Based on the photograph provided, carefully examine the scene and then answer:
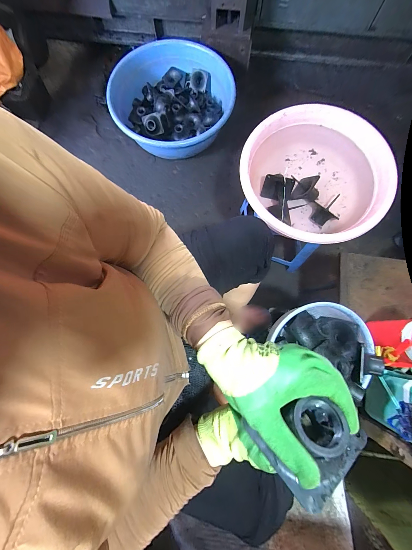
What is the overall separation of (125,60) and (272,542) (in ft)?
6.777

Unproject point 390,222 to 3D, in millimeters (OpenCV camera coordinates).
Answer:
(1010, -289, 1271)

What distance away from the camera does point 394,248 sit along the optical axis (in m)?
1.303

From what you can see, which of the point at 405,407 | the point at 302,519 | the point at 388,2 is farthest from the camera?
the point at 388,2

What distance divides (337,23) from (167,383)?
2011mm

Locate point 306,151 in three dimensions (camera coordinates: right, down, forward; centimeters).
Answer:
(34.6, -42.5, 79.7)

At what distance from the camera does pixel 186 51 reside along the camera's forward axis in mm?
1281

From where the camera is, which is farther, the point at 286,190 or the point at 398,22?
the point at 398,22

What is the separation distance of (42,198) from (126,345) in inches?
4.66

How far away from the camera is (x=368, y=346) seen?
0.571 m

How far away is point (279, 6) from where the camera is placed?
1.206 metres

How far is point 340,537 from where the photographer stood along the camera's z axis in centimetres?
63.4

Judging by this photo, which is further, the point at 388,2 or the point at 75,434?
the point at 388,2

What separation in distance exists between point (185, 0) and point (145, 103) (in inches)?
21.22

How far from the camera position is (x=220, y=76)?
1.329 meters

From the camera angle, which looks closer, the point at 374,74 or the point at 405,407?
the point at 405,407

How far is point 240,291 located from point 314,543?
710 millimetres

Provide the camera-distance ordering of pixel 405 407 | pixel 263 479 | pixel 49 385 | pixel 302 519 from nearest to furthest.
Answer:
pixel 49 385 → pixel 263 479 → pixel 405 407 → pixel 302 519

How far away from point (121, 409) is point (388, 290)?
0.833 meters

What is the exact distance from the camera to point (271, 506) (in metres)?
0.387

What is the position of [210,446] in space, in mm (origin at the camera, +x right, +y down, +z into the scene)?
(5, 201, 272)

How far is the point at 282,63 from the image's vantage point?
1.406 m

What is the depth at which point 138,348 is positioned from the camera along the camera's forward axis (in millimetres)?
202
